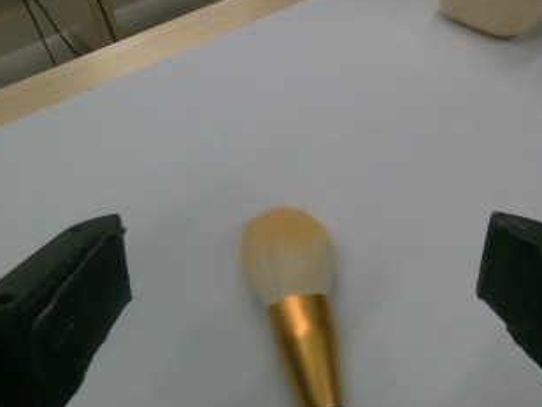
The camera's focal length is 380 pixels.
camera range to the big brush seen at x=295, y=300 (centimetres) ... 16.6
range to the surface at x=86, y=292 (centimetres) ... 7.3
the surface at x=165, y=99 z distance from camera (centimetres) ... 29.7
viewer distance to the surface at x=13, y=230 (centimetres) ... 22.8
